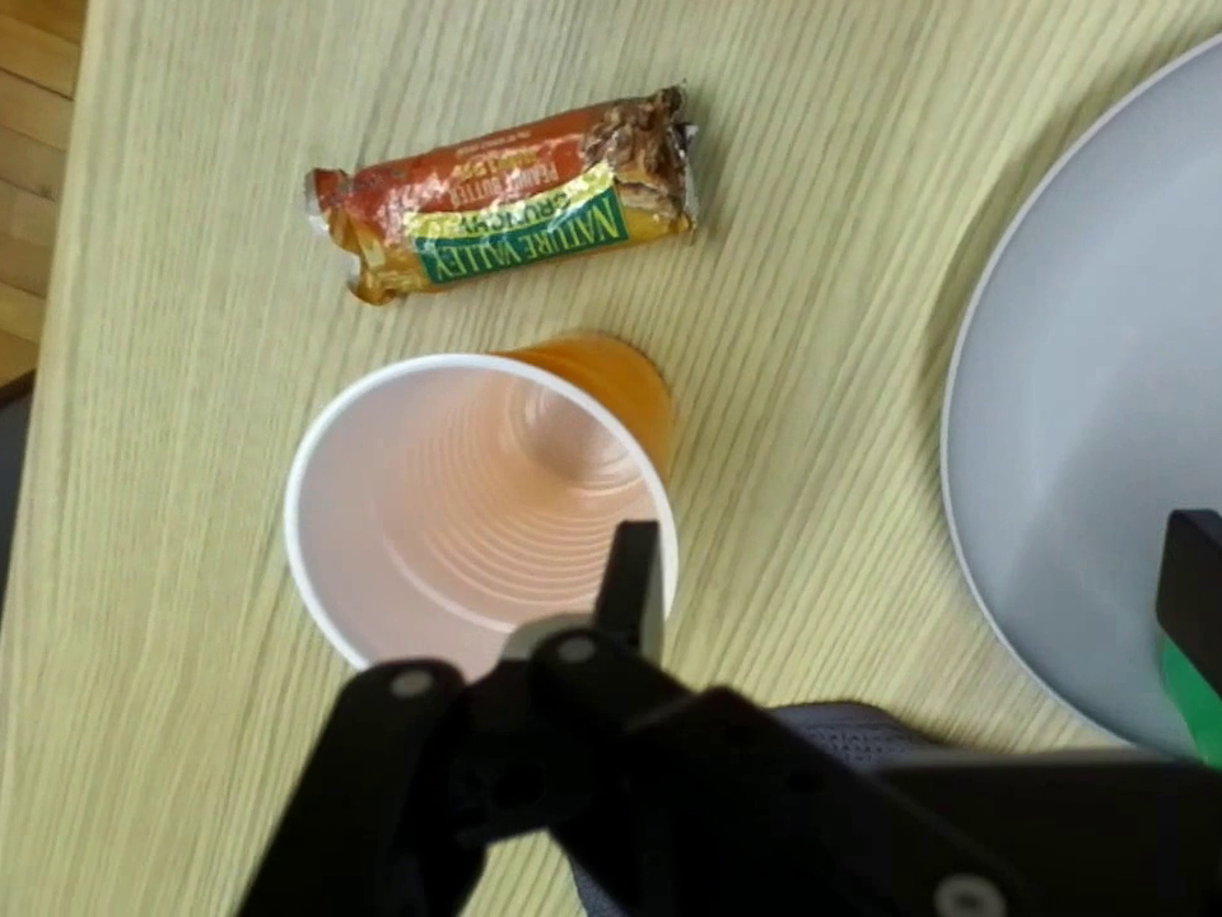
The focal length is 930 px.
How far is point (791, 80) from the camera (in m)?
0.293
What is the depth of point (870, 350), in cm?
31.5
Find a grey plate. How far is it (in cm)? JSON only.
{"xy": [1059, 381], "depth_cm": 31.0}
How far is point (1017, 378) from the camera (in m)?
0.310
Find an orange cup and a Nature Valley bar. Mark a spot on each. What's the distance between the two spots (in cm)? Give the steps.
Orange cup: at (474, 496), depth ≈ 29.7 cm
Nature Valley bar: at (505, 199), depth ≈ 28.6 cm
Offset in the image plane ≈ 9.2 cm
Depth offset = 29.7 − 28.6 = 1.1 cm
Straight-line distance = √(offset in the image plane² + depth offset²) = √(9.2² + 1.1²) = 9.3 cm
